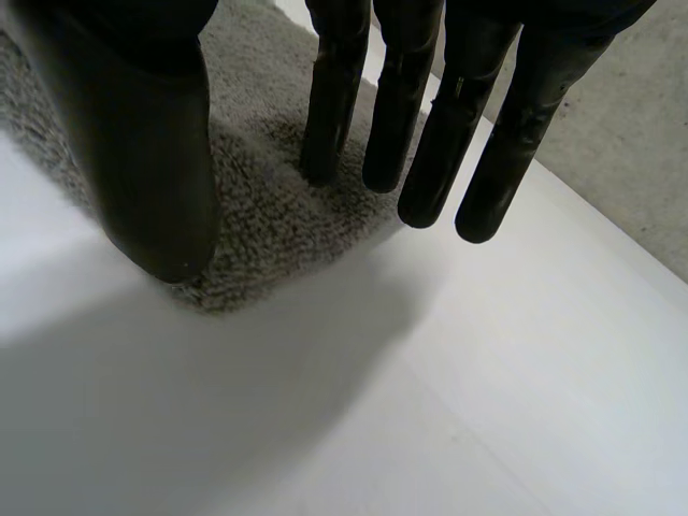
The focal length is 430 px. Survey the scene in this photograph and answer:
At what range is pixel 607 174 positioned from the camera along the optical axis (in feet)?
1.853

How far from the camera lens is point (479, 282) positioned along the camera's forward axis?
229 millimetres

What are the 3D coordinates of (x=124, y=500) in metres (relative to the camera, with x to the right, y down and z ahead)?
(-0.048, 0.055, 0.094)

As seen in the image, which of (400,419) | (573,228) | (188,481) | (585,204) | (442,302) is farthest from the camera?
(585,204)

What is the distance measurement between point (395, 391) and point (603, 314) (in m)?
0.220

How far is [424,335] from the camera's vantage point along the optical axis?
0.176 m

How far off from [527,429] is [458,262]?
0.292ft

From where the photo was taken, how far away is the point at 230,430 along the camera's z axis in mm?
115

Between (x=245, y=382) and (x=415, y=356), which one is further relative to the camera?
(x=415, y=356)

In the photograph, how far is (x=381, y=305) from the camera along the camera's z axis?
0.174 meters

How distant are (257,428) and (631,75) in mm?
621

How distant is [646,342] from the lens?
12.02 inches

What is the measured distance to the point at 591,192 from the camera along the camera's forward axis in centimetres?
58.1

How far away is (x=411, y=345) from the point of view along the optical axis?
169 mm

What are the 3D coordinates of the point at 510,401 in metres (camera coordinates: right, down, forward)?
(0.071, 0.061, 0.176)

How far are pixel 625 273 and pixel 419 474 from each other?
380 mm

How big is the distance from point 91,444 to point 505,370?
161mm

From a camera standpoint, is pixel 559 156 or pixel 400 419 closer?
pixel 400 419

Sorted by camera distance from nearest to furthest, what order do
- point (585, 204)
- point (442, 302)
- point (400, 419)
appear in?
point (400, 419) → point (442, 302) → point (585, 204)

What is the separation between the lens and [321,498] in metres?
0.114

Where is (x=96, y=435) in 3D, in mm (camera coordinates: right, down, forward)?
(-58, 43, 99)

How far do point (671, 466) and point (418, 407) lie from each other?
156 mm

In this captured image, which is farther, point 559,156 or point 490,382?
point 559,156
